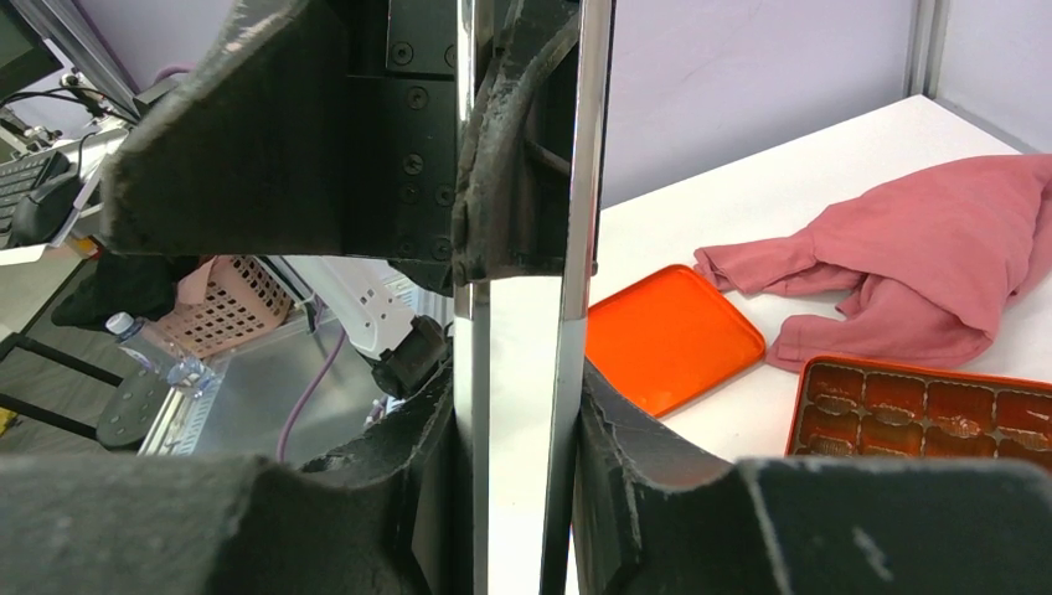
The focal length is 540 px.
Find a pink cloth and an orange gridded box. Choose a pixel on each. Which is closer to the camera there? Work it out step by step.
Pink cloth: pixel (937, 244), depth: about 51.7 cm
Orange gridded box: pixel (242, 310), depth: about 90.4 cm
Compare the depths: 51.7 < 90.4
Closer: pink cloth
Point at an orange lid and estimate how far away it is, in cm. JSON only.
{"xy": [674, 340], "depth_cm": 61.7}
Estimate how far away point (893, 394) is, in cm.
44.9
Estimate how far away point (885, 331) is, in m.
0.490
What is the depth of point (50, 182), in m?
0.638
